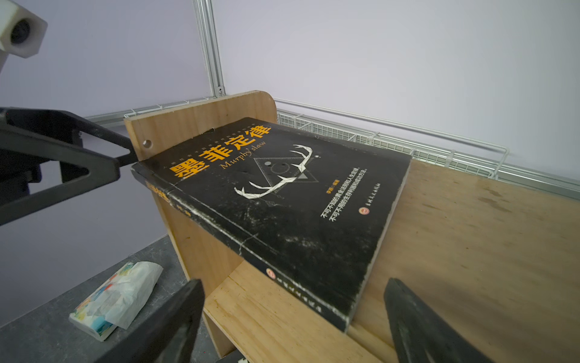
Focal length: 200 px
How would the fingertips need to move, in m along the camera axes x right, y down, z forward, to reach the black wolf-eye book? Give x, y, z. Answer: (0.001, -0.037, 0.056)
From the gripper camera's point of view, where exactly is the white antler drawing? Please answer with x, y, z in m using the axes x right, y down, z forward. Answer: (-0.031, 0.014, 0.150)
